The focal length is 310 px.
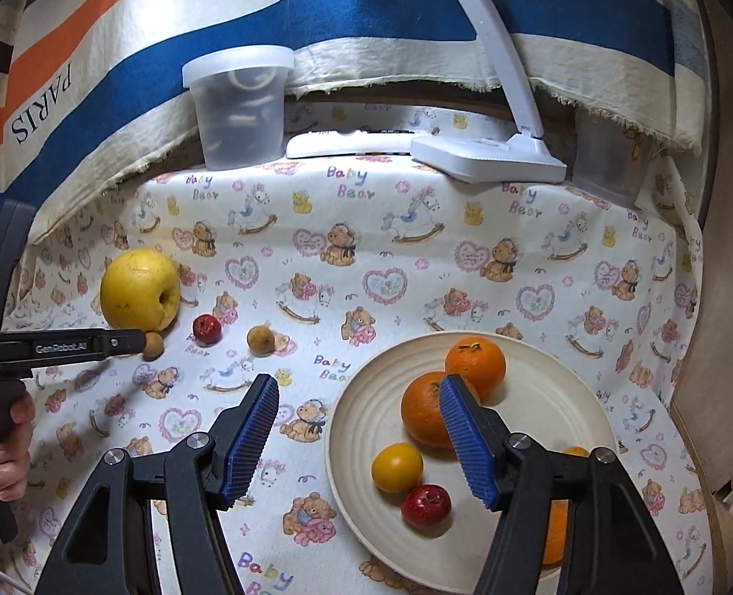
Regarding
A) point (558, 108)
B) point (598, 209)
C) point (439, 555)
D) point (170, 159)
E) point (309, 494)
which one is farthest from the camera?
point (170, 159)

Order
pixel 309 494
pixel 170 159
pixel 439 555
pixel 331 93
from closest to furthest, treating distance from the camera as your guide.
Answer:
pixel 439 555 → pixel 309 494 → pixel 170 159 → pixel 331 93

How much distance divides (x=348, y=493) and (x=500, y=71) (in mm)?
321

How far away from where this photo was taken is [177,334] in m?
0.27

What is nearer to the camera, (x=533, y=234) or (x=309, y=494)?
(x=309, y=494)

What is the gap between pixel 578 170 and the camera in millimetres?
229

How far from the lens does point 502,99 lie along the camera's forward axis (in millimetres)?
268

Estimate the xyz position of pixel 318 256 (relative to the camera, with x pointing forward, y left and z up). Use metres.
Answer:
(0.255, 0.040, 0.034)

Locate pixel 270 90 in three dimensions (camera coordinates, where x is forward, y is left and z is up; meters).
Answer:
(0.212, 0.080, 0.176)

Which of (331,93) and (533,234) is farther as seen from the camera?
(331,93)

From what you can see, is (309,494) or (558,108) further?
(558,108)

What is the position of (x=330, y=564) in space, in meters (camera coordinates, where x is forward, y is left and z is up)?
(0.116, 0.018, -0.140)

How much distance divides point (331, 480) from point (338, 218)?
0.598 feet

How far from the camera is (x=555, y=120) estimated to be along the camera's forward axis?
240mm

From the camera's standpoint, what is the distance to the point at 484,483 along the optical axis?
0.217 feet

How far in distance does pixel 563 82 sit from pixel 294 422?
12.53 inches

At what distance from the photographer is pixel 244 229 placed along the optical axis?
0.812ft

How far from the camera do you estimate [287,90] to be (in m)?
0.24

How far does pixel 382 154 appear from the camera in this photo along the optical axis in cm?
25.9

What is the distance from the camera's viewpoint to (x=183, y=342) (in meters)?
0.26

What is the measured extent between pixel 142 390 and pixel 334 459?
17.9cm

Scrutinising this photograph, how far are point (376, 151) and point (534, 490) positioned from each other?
0.27 meters

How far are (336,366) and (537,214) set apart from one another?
0.20m
